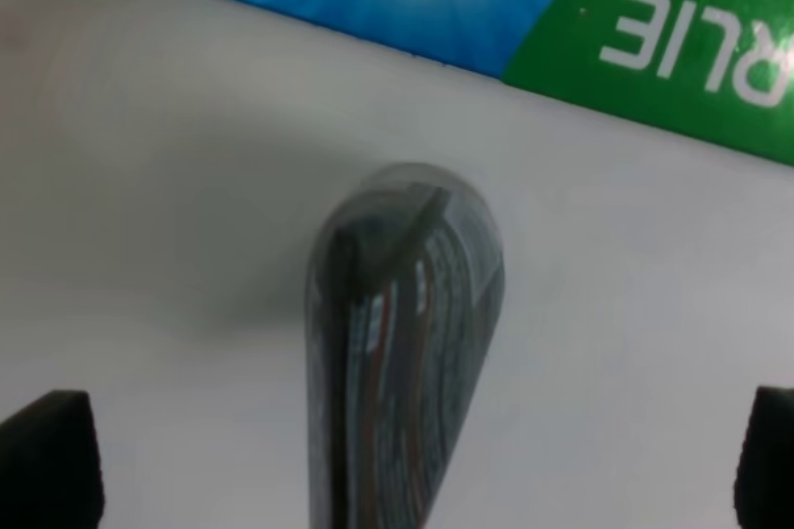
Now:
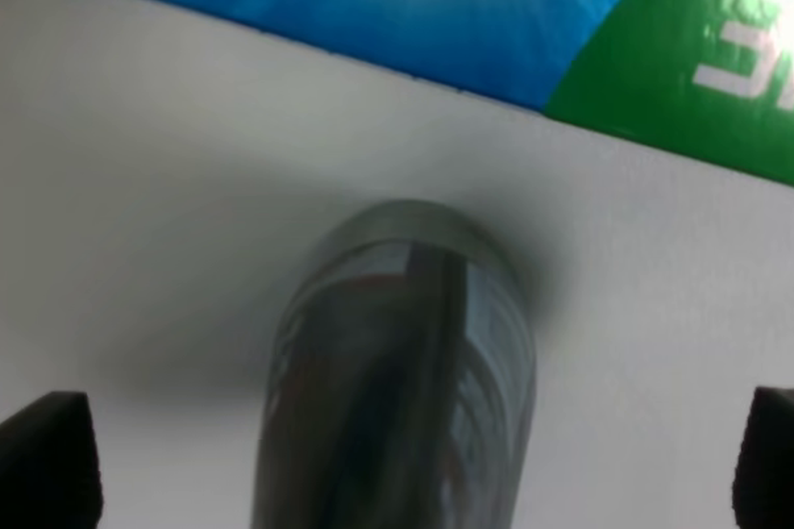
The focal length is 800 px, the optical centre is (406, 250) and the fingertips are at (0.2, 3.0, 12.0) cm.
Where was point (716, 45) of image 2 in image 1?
[614, 33]
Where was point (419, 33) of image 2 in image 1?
[417, 26]
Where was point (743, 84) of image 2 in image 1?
[634, 60]
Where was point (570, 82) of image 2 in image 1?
[519, 58]
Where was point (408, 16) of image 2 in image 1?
[410, 16]
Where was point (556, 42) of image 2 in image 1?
[509, 31]
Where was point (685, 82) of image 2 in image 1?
[594, 58]
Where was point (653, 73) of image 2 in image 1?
[574, 52]
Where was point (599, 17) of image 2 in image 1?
[538, 13]
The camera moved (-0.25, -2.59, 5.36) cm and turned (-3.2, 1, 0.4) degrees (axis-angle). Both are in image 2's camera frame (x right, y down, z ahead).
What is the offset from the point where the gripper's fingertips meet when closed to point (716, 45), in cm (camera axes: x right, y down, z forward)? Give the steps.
Same point in image 1: (614, 33)
Lens distortion: small
Without the rotation = (614, 33) rotated by (3.2, -1, -0.4) degrees = (601, -16)
Shift in x = 601 - 716 = -115 px
Pixels from centre = 601 - 406 = 195 px
Depth = (focal length * move right - pixels from centre * move ahead) / shift = (800 * (-0.25) - 195 * 5.36) / (-115) = (-200 - 1045.2) / (-115) = -1245.2 / (-115) = 10.8 cm
Right of the camera = (x - centre x) * depth / focal length = (716 - 406) * 10.8 / 800 = 4.2 cm
Down from the camera = (y - centre y) * depth / focal length = (45 - 250) * 10.8 / 800 = -2.8 cm
Offset = (right, down, depth) - fingertips = (4.2, -2.8, 10.8) - (0.2, 3.0, 12.0) = (4.0, -5.8, -1.2) cm
Between the fingers? no
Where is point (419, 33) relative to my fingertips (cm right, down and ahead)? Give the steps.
Same point in image 1: (417, 26)
Lens distortion: small
Without the rotation = (417, 26) rotated by (3.2, -1, -0.4) degrees = (401, -23)
Shift in y = -23 - 33 = -56 px
Pixels from centre = -23 - 250 = -273 px
Depth = (focal length * move down - pixels from centre * move ahead) / shift = (800 * (-2.59) - (-273) * 5.36) / (-56) = (-2072 - (-1463.28)) / (-56) = -608.72 / (-56) = 10.9 cm
Right of the camera = (x - centre x) * depth / focal length = (419 - 406) * 10.9 / 800 = 0.2 cm
Down from the camera = (y - centre y) * depth / focal length = (33 - 250) * 10.9 / 800 = -3.0 cm
Offset = (right, down, depth) - fingertips = (0.2, -3.0, 10.9) - (0.2, 3.0, 12.0) = (0.0, -6.0, -1.1) cm
Between the fingers? no
